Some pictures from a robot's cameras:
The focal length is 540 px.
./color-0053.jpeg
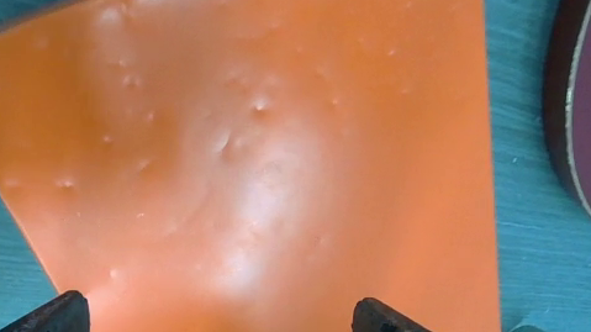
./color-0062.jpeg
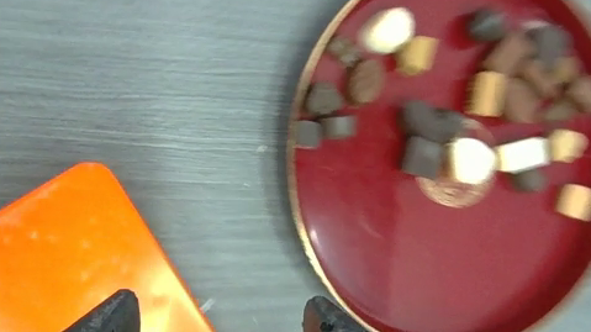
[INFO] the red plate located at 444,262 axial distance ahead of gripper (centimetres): 18.0
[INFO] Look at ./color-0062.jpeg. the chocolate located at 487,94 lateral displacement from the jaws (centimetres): 19.9 right
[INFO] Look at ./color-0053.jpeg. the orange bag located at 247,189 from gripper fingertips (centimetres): 7.4
